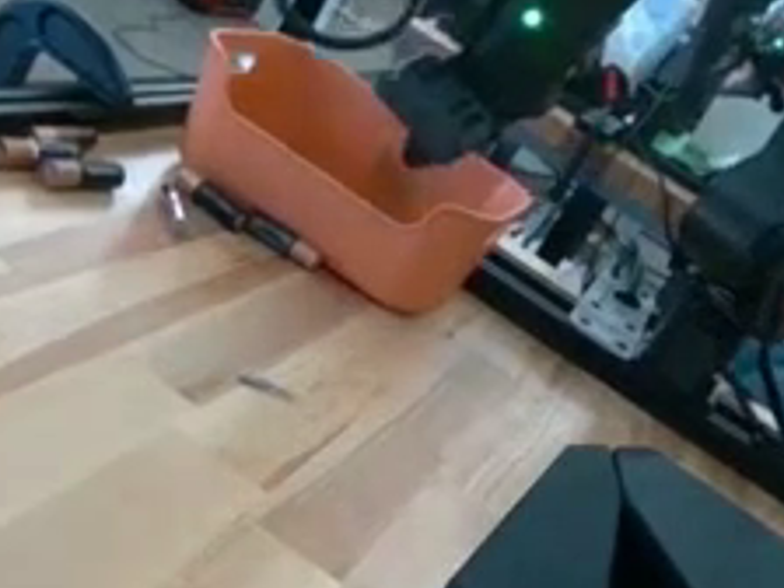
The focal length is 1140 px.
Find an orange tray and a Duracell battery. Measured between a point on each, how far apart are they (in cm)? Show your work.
Orange tray: pixel (376, 229), depth ≈ 64.2 cm
Duracell battery: pixel (64, 173), depth ≈ 56.3 cm
Gap across the image ≈ 14.7 cm
Depth gap = 64.2 - 56.3 = 7.9 cm
Distance = √(gap across the image² + depth gap²) = √(14.7² + 7.9²) = 16.7 cm
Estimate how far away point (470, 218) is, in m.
0.65
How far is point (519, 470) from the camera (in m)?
0.58
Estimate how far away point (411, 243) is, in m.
0.64
